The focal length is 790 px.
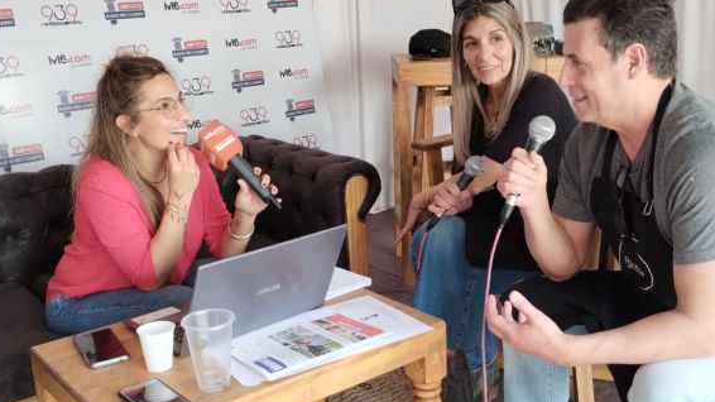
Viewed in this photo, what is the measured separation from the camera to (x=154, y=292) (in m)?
2.03

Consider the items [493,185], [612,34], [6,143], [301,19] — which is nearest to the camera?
[612,34]

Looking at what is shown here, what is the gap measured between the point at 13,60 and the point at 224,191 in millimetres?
1161

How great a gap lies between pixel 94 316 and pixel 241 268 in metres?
0.73

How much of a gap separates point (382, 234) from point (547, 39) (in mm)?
1345

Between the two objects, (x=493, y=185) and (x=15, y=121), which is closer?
(x=493, y=185)

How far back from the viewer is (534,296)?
1.73m

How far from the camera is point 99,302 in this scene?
2028 mm

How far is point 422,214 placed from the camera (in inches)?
97.9

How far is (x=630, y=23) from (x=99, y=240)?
1.40m

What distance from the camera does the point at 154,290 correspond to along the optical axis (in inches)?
80.7

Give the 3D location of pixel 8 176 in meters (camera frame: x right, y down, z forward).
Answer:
(-1.09, -0.08, 2.52)

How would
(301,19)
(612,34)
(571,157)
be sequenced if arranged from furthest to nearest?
(301,19) > (571,157) > (612,34)

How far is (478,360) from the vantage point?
7.21 ft

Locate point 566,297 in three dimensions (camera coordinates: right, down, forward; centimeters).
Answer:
(46, 21, 172)

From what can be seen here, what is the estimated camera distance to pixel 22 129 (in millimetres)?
3327

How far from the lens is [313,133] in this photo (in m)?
4.25

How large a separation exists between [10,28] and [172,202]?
5.76ft

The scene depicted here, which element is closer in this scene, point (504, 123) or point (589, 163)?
point (589, 163)

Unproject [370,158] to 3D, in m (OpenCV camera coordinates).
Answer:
(0.08, -0.25, 4.58)

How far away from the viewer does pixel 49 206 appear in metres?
2.52

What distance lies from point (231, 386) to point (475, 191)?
106 cm

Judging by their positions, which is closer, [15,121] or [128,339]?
[128,339]
